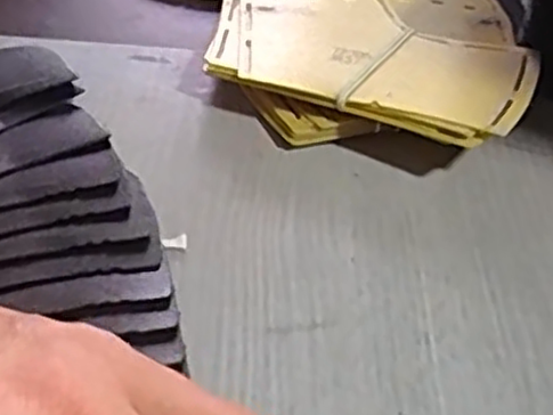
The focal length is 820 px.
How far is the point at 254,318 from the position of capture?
25.6 cm

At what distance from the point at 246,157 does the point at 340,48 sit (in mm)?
65

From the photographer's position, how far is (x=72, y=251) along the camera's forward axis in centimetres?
25.6

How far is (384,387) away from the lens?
24.3 centimetres

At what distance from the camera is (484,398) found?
24.5 centimetres

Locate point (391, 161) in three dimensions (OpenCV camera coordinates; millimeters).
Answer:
(43, -18, 312)

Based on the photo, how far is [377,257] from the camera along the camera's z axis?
278 mm

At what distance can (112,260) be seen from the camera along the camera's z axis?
0.254m

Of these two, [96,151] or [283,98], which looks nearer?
[96,151]

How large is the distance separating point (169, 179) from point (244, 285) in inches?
2.16

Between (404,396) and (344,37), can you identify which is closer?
(404,396)

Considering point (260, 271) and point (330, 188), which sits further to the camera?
point (330, 188)

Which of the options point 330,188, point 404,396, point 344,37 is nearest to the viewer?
point 404,396

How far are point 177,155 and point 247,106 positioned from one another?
0.039 meters

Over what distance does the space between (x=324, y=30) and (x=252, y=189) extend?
91 millimetres

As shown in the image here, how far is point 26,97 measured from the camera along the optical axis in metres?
0.308

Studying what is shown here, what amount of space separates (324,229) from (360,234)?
0.013 m

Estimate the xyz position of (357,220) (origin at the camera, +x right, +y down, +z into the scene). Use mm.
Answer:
(28, 4, 289)

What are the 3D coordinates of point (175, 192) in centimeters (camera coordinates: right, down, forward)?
(-3.6, -0.6, 28.9)

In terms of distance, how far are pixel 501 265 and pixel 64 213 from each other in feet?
0.484

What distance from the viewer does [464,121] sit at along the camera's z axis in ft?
0.985

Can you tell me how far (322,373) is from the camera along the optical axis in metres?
0.245

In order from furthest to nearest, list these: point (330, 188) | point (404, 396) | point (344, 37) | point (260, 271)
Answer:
point (344, 37) → point (330, 188) → point (260, 271) → point (404, 396)
